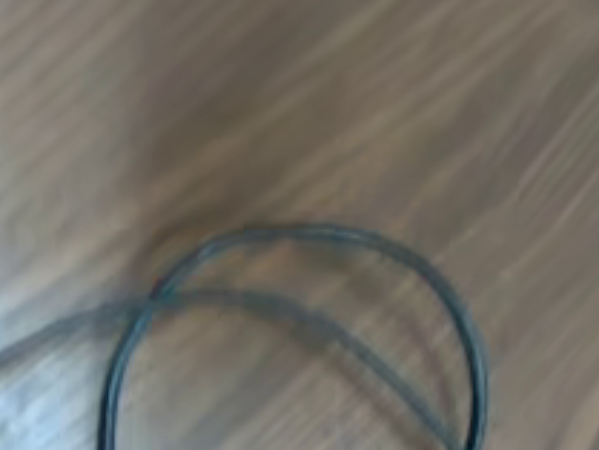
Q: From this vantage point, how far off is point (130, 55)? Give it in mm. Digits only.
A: 339
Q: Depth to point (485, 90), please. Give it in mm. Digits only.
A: 389
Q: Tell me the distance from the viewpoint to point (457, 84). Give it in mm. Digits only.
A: 385
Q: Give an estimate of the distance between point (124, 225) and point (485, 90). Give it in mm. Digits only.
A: 160
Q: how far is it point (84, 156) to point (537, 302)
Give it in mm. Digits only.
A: 175
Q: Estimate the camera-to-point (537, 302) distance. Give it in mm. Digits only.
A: 361
